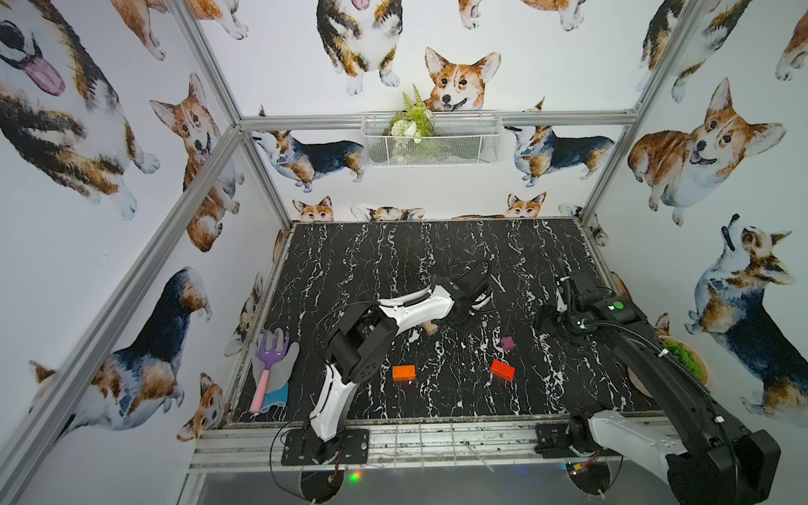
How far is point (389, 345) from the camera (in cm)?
52.8
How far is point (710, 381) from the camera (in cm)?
73.7
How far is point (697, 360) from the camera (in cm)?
77.5
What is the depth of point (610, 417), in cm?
62.4
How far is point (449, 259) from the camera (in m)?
1.125
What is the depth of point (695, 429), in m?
0.419
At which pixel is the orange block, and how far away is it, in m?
(401, 373), 0.851 m
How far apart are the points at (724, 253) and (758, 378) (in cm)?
26.4
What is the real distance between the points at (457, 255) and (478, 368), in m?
0.410
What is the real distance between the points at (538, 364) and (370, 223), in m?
0.777
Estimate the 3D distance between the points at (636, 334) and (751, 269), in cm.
40.1
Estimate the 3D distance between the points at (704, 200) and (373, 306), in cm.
82.7
